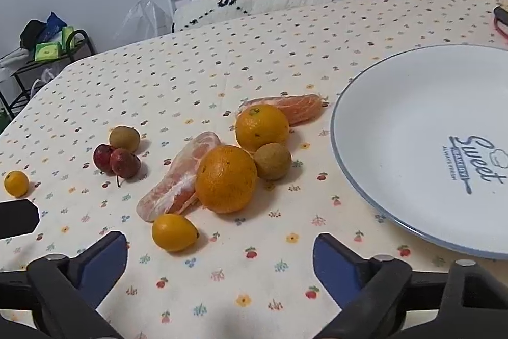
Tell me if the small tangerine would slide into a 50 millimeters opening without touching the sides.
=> yes
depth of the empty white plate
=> Around 199 millimeters.
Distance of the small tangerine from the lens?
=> It's roughly 228 millimeters from the lens.
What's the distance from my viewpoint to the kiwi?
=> Close to 251 millimeters.
